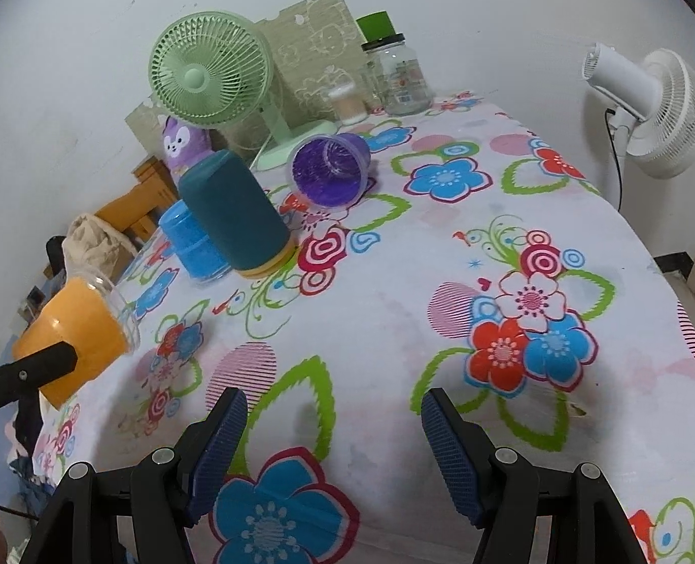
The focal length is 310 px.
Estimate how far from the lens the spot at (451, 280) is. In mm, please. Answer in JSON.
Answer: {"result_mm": 183}
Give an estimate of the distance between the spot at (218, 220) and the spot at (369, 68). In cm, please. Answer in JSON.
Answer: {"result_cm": 40.1}
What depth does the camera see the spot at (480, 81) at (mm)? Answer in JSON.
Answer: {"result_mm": 513}
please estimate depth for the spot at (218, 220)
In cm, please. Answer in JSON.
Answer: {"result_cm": 23.1}
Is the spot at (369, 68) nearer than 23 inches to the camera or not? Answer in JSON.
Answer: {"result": true}
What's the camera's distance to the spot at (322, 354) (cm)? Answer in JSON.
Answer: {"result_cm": 18.1}
